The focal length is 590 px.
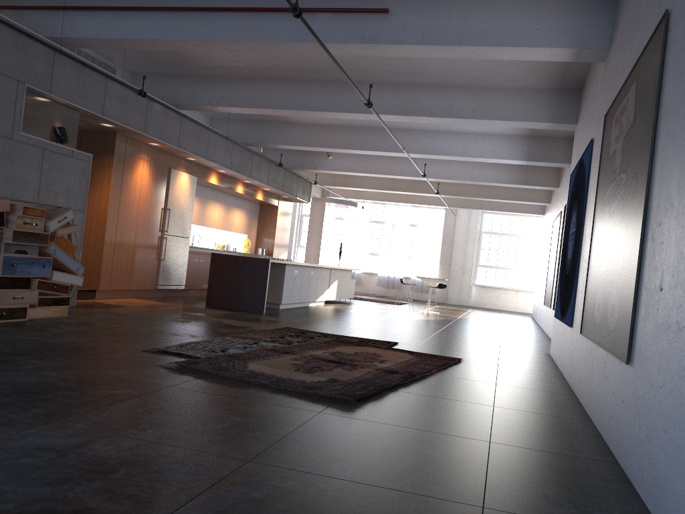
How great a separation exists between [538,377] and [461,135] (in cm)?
683

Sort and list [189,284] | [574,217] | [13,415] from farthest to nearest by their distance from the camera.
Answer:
[189,284], [574,217], [13,415]

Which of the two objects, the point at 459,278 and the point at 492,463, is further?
the point at 459,278

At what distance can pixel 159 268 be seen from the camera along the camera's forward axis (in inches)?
436

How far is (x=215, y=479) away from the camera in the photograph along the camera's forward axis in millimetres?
2539

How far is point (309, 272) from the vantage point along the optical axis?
1302 cm

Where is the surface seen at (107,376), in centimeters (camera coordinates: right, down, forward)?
(-186, 76, 424)

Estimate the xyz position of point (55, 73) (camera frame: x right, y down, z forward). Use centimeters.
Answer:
(-397, -249, 753)

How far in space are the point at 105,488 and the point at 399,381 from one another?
10.3 feet

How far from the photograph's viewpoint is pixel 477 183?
15.0 meters

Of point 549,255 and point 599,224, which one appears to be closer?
point 599,224

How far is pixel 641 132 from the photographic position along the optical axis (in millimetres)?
3887

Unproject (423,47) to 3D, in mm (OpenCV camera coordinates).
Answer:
(616, -2448, 6533)

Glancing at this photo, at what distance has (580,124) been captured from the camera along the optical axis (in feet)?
27.1

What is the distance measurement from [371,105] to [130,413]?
602cm

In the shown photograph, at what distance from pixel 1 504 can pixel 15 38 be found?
21.6ft

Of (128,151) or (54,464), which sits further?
(128,151)

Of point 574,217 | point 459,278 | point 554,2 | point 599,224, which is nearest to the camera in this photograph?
point 599,224

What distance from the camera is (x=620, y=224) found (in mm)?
4262

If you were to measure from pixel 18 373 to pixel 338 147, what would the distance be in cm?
942

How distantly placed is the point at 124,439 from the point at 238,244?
43.8 feet

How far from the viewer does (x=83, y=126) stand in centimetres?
938

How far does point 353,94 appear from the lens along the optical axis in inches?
379
